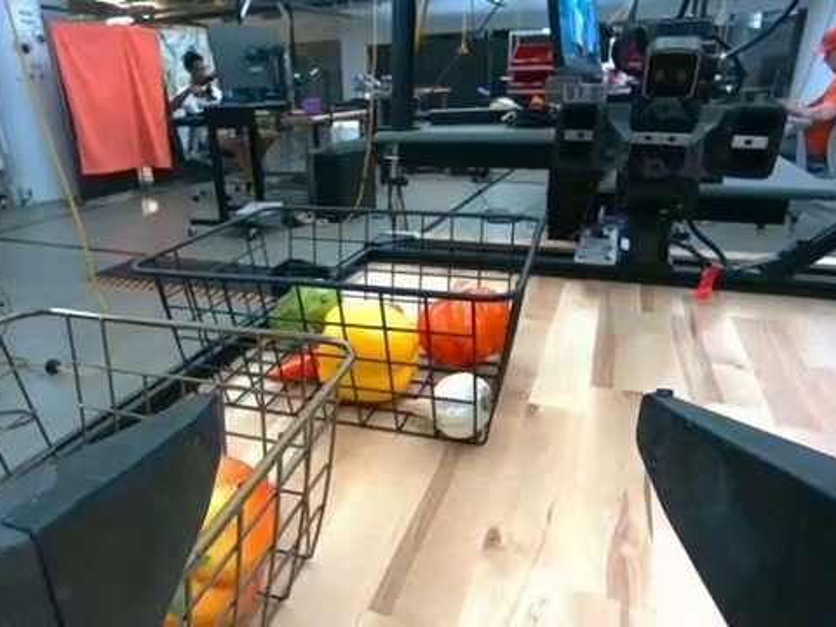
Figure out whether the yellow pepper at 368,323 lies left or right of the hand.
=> left
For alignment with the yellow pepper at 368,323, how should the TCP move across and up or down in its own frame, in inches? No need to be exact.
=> left 1, down 4
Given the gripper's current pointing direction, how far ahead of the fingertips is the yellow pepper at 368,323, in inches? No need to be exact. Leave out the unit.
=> 12
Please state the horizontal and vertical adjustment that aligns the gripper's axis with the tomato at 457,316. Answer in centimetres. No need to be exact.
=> right 5, down 10
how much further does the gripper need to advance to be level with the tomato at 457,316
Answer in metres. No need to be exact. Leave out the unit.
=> 0.35
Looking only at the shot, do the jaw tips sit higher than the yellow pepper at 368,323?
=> no
